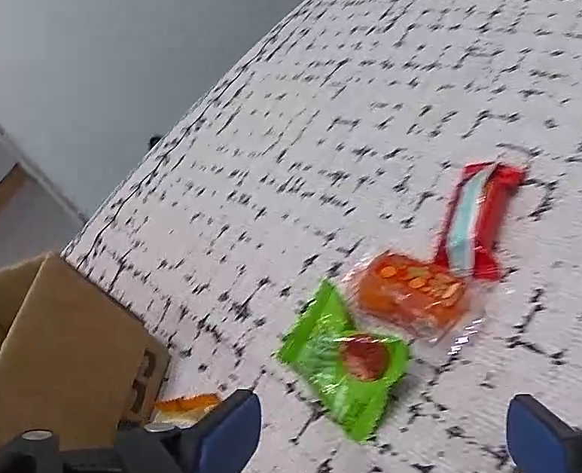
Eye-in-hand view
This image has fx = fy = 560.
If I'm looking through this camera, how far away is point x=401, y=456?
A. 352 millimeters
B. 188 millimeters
B. 188 millimeters
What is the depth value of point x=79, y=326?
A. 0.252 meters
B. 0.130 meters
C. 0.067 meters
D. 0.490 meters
A. 0.252 meters
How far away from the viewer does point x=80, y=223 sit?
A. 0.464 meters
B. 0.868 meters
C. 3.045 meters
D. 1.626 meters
D. 1.626 meters
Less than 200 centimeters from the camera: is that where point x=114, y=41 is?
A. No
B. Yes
B. Yes
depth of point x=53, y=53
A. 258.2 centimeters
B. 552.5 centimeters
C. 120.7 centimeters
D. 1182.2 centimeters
C. 120.7 centimeters
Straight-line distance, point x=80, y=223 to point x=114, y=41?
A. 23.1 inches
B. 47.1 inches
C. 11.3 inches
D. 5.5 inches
A. 23.1 inches
